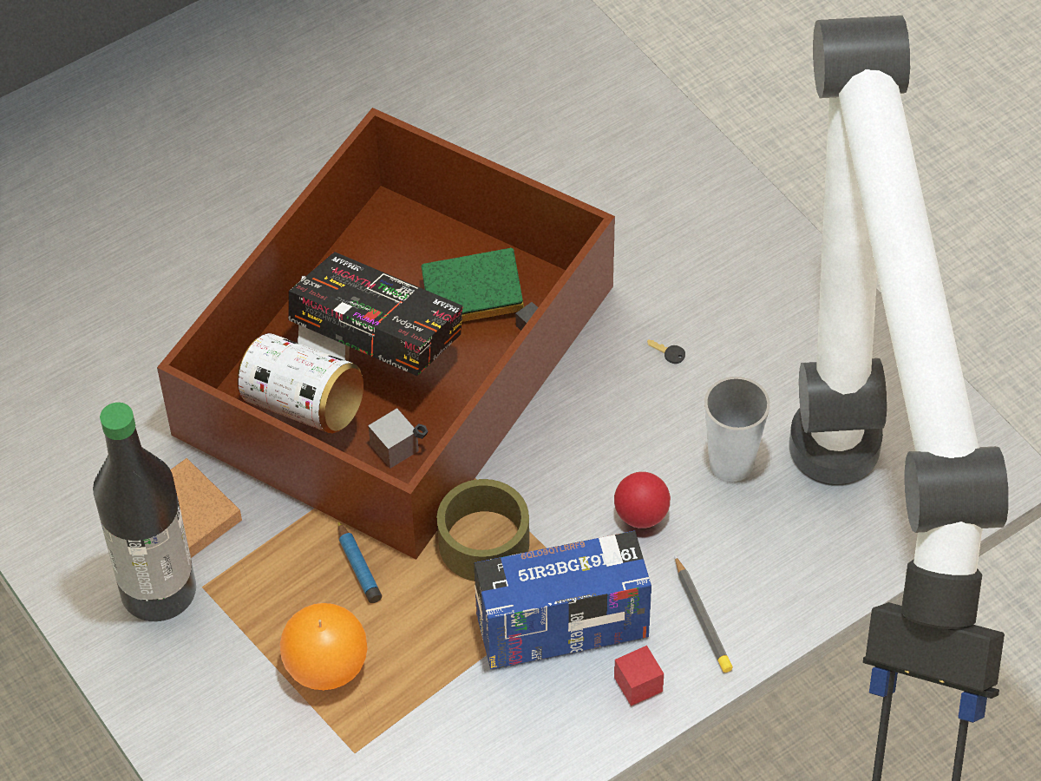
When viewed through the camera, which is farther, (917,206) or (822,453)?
(822,453)

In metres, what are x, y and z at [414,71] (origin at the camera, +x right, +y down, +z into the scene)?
(-0.122, -0.366, 3.006)

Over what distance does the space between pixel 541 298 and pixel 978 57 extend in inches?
56.65

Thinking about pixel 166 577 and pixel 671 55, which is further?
pixel 671 55

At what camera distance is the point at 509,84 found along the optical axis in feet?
9.817

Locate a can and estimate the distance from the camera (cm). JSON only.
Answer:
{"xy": [300, 383], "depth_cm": 260.3}

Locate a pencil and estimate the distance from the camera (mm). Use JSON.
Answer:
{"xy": [703, 617], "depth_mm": 2569}

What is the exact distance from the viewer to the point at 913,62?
4006 millimetres

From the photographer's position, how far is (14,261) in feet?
9.355

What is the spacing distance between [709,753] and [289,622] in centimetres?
96.6

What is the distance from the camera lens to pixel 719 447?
2.621 metres

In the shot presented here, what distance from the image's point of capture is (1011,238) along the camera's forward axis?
3.804 metres

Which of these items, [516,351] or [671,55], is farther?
[671,55]

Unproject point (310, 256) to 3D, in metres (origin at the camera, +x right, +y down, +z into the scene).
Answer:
(-0.226, -0.144, 2.816)

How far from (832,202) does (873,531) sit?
0.370 metres

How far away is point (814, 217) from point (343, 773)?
1.596 m

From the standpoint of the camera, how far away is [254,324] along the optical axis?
2762mm

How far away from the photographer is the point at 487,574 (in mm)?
2497

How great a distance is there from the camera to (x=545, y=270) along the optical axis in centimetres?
283.1
